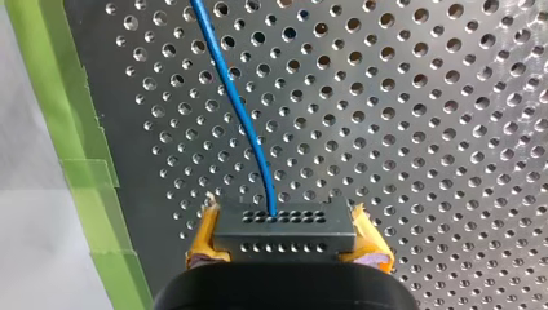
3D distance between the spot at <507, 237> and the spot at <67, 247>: 37.1 centimeters
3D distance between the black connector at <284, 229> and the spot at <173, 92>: 18.7 centimeters
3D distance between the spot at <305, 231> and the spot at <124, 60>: 20.8 centimeters
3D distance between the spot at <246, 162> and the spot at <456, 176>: 15.5 centimeters
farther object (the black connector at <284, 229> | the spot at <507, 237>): the spot at <507, 237>
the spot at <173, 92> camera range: 27.1 centimeters
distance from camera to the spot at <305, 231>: 11.3 centimeters
